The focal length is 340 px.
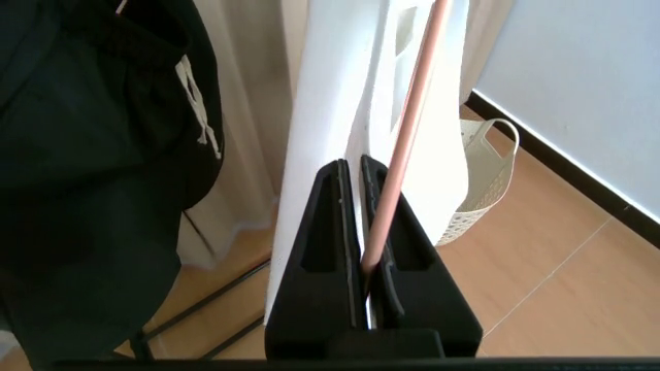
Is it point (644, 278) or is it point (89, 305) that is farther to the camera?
point (644, 278)

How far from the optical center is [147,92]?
36.9 centimetres

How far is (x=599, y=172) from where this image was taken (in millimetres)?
1147

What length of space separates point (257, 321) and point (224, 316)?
0.118m

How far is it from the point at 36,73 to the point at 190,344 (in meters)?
1.035

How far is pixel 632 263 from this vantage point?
1.086 metres

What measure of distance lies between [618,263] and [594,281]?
0.384ft

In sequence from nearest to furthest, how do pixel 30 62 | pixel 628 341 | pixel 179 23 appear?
pixel 30 62, pixel 179 23, pixel 628 341

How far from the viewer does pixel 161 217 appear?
458 millimetres

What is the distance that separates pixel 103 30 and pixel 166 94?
100 millimetres

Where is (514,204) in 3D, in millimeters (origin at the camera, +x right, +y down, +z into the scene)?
(708, 69, 1260)

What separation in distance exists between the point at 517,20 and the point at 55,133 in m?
1.347

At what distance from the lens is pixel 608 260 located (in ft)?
3.608

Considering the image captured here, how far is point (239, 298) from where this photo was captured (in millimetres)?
1162

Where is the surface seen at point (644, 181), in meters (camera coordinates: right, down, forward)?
(1.003, -0.014, 1.050)

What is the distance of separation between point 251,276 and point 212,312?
17.0 centimetres

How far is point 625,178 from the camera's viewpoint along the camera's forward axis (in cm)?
108.7

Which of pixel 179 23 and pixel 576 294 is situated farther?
pixel 576 294

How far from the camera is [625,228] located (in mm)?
1167

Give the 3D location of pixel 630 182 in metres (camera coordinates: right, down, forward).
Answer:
(0.991, -0.011, 1.082)

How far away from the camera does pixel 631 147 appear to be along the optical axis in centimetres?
103.3

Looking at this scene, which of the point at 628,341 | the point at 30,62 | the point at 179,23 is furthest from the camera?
the point at 628,341

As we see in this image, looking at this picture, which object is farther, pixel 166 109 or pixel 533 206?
pixel 533 206
